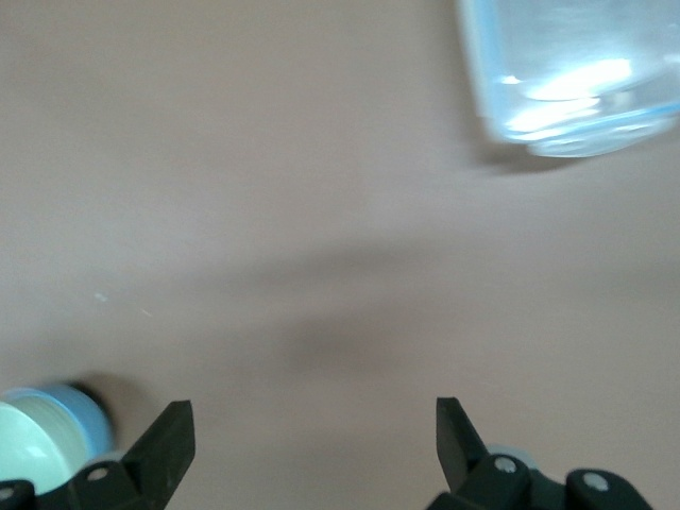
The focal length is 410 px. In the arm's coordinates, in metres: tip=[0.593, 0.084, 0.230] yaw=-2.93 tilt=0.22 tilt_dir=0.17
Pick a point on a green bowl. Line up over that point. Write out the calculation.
Green bowl: at (24, 453)
Where the gripper would land: (383, 293)
Gap right in the image ≈ -0.346 m
Gap up in the image ≈ -0.158 m
Image right, in the arm's axes = (cos(yaw), sin(yaw)) = (cos(-2.93), sin(-2.93)) = (-0.978, -0.210)
Image up, in the arm's axes = (-sin(yaw), cos(yaw)) = (0.210, -0.978)
Move = gap right × image right + gap up × image up = -0.346 × (-0.978, -0.210) + (-0.158) × (0.210, -0.978) = (0.305, 0.227) m
New position = tip + move = (0.593, 0.084) + (0.305, 0.227) = (0.898, 0.311) m
Length of the move = √(0.305² + 0.227²) = 0.380 m
Lined up already (within 0.02 m)? 0.380 ≥ 0.02, so no
